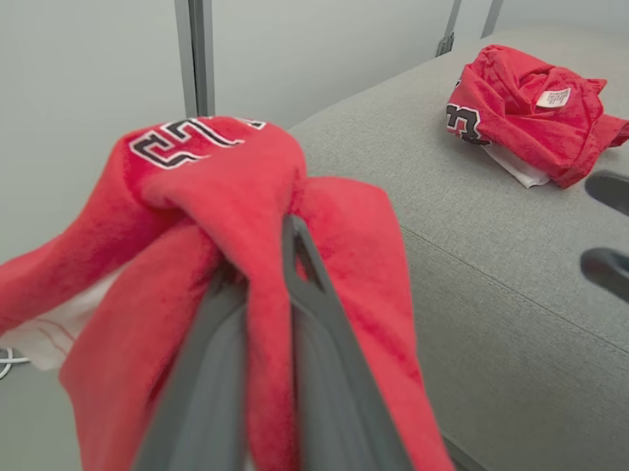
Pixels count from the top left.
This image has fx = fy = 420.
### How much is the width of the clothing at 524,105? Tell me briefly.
About 6.8 in, judging by the image.

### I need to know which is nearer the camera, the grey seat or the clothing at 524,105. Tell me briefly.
The grey seat is nearer.

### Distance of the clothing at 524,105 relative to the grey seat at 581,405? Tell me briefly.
Looks like 11.6 in.

